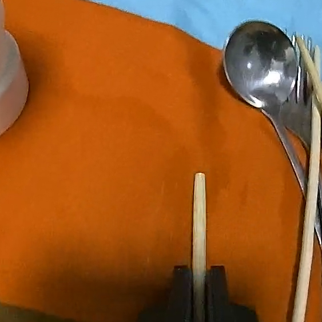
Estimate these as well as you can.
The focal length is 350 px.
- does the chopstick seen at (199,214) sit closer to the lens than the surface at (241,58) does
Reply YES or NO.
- YES.
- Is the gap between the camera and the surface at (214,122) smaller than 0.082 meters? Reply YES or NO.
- NO.
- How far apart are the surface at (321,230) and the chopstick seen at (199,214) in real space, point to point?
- Approx. 58 millimeters.
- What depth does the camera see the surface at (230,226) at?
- Approx. 138 millimeters.
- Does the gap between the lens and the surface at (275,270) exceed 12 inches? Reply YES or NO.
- NO.
